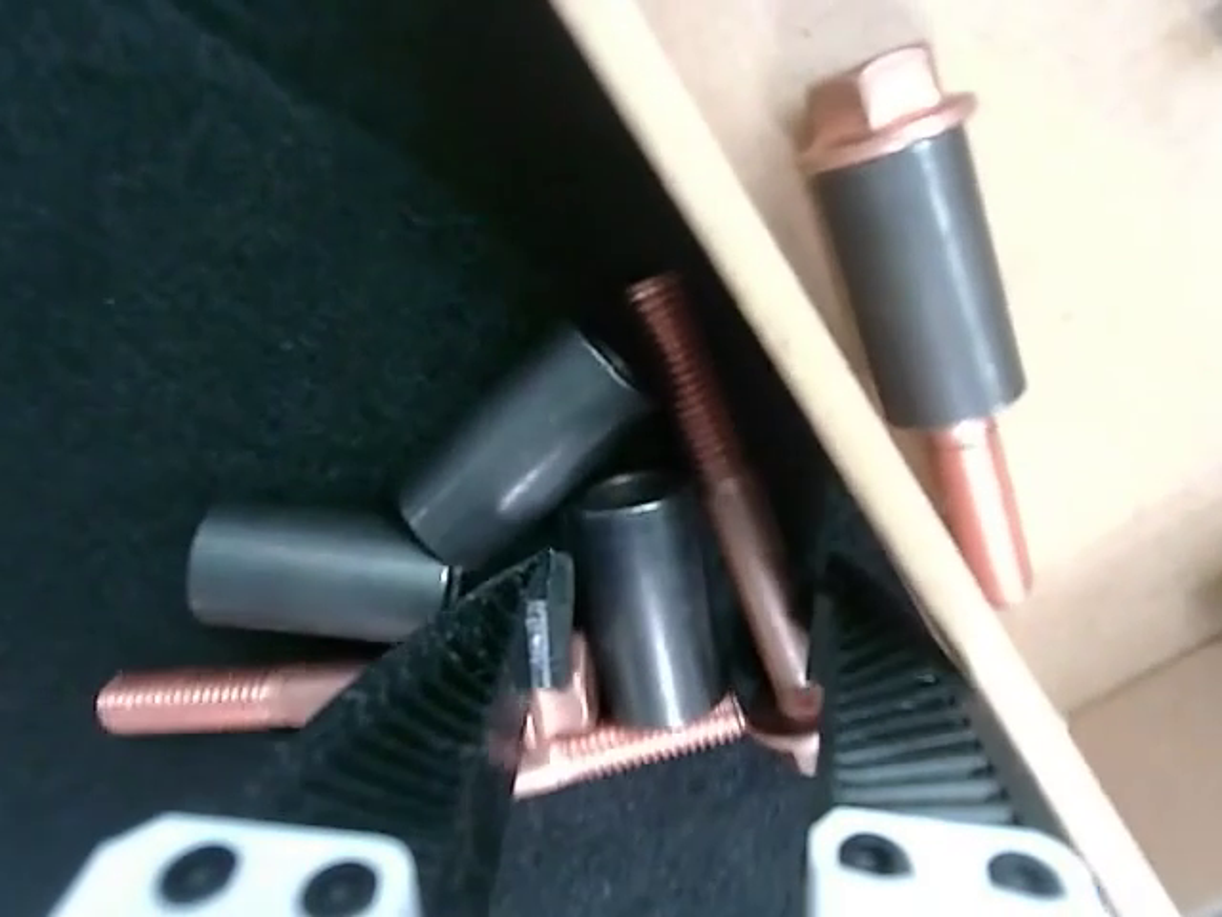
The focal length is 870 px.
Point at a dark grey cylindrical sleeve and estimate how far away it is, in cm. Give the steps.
Position in the image: (644, 595)
Opposite edges: (633, 475), (667, 726)
Size in pixels = sqrt((667 - 633)**2 + (726 - 475)**2) = 253 px
Physical size ~ 3.9 cm
Distance = focal length * physical size / size in pixels = 870 * 3.9 / 253 = 13.4 cm
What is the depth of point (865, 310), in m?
0.123
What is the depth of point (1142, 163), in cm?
12.6
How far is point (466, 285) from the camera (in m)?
0.130
